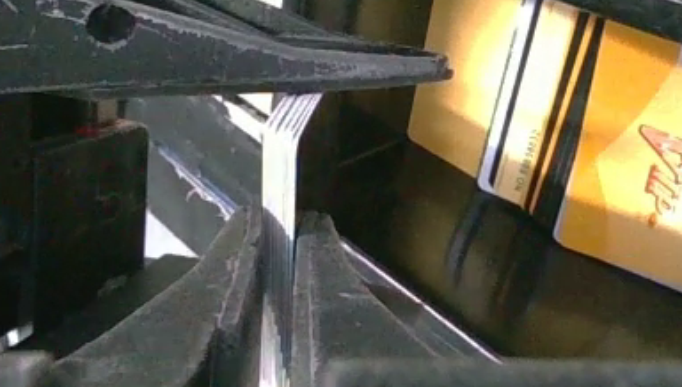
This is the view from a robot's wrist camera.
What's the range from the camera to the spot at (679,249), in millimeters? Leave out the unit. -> 241
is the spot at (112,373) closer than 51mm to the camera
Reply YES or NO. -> NO.
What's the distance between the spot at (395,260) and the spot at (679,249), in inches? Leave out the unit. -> 3.4
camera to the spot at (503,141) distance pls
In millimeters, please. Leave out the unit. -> 271
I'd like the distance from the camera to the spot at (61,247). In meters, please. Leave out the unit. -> 0.179
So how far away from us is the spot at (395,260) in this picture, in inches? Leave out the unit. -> 9.9
